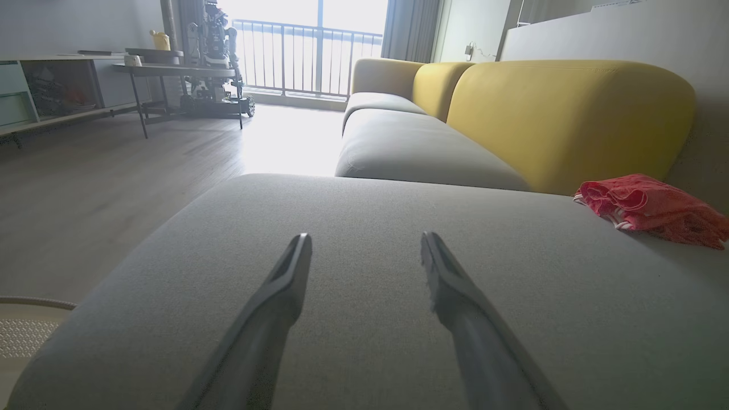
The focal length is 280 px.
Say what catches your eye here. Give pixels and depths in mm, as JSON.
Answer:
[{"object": "garment", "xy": [649, 208], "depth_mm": 421}]

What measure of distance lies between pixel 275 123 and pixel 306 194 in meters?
2.54

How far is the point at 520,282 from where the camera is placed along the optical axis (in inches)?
12.34

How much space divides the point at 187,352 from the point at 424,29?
160.64 inches

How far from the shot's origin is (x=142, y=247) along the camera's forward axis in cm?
33.8

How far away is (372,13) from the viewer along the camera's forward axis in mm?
3473

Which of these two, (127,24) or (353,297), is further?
(127,24)

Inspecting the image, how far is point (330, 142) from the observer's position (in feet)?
7.54

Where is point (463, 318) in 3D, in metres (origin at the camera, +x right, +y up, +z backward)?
(0.026, -0.026, -0.071)

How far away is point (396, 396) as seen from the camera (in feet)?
0.71

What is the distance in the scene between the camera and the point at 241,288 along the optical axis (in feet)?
0.91

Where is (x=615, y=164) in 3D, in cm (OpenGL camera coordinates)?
(65.9, 13.7, -70.7)

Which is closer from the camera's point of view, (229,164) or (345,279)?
(345,279)

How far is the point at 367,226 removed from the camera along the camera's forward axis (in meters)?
0.39

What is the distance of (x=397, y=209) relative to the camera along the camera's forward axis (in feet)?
1.44

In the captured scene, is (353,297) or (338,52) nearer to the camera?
(353,297)

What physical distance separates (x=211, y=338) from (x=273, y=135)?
2.30 meters

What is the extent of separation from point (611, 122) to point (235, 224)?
0.88 meters
